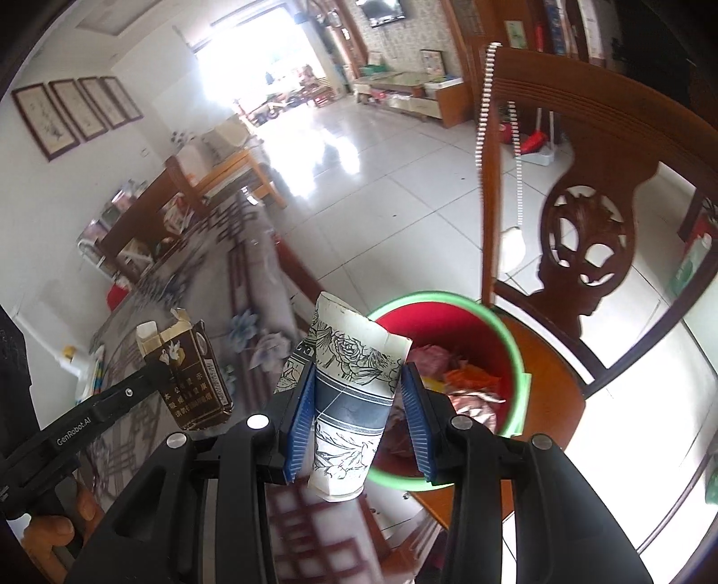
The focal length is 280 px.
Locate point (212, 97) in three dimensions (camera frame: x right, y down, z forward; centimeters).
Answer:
(-187.3, -261.8, 240.4)

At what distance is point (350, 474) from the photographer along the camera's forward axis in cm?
11.0

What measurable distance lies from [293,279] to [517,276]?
2.957ft

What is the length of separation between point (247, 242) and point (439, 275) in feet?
2.974

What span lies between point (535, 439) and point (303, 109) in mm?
5546

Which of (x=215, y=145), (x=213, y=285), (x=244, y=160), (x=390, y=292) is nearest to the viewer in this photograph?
(x=213, y=285)

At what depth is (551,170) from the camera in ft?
4.166

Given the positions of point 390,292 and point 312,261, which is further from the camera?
point 312,261

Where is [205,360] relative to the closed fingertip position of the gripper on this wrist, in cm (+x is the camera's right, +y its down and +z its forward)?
(-10.6, 0.2, 3.5)

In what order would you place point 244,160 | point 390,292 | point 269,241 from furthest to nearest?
point 244,160
point 390,292
point 269,241

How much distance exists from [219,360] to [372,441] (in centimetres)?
30.1

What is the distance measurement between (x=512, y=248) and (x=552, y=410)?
346mm

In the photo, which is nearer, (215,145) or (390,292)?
(390,292)

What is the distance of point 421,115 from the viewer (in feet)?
6.931

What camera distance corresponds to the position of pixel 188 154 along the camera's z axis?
1934mm

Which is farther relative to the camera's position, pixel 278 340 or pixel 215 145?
pixel 215 145

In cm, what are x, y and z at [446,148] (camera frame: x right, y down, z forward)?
(64.7, -115.0, 174.7)

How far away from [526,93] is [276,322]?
443 millimetres

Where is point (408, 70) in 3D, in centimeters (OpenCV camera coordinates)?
(53.2, -254.5, 219.6)

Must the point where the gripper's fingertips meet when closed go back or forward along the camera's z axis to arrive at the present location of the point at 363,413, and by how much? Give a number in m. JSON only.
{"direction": "back", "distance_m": 0.021}

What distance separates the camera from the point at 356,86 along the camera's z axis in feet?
9.194

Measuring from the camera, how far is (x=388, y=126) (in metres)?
2.307

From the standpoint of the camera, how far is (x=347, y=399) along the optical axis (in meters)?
0.108

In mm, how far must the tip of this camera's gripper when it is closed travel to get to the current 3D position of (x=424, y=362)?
272

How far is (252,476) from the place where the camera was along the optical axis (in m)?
0.054

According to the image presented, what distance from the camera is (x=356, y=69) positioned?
292.5cm

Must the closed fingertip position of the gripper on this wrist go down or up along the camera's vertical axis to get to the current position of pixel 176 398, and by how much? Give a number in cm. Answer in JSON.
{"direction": "down", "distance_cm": 3.2}
